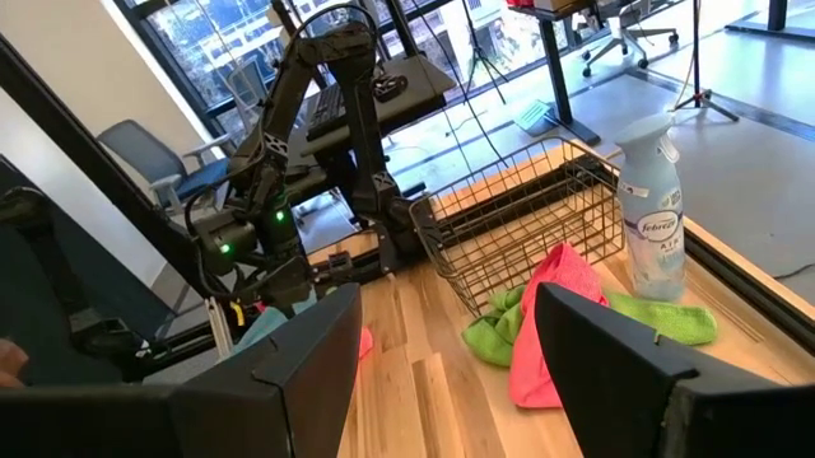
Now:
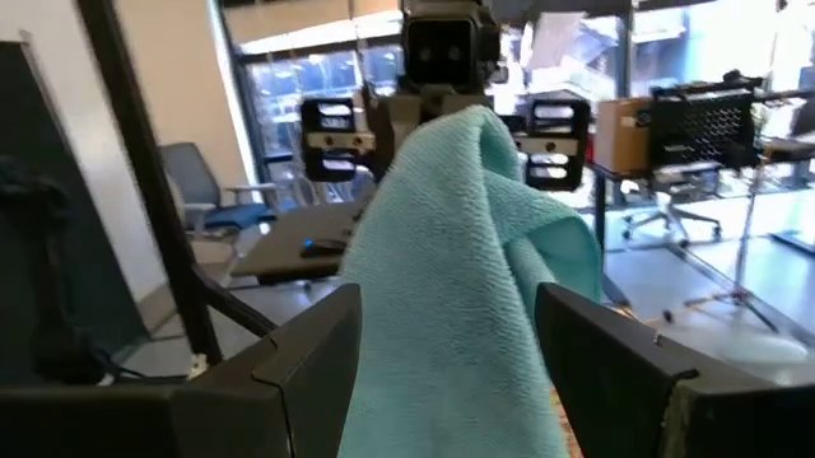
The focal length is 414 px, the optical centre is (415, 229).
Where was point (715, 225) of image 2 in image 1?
[671, 35]
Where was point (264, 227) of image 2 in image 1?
hidden
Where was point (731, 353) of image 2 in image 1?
[699, 153]
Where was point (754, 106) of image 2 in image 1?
out of view
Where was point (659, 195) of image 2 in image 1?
[610, 21]
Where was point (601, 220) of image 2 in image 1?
[558, 68]
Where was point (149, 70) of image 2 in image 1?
[46, 56]
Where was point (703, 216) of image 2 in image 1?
[658, 29]
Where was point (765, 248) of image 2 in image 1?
[722, 42]
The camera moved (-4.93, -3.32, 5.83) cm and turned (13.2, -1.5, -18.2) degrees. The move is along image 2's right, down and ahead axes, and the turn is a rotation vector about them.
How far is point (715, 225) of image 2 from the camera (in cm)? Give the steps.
In image 1: (671, 35)
Lens distortion: small
Without the rotation = (671, 35) rotated by (-13.2, 1.5, 18.2) degrees = (703, 223)
Parallax in x = 703 - 715 = -12 px
Pixels from centre = 703 - 415 = 288 px
Depth = (focal length * move right - pixels from centre * move ahead) / parallax = (414 * (-4.93) - 288 * 5.83) / (-12) = (-2041.02 - 1679.04) / (-12) = -3720.06 / (-12) = 310.0 cm
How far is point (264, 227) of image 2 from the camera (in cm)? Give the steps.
In image 1: hidden, so can't triangulate
Estimated depth ~ 321.2 cm
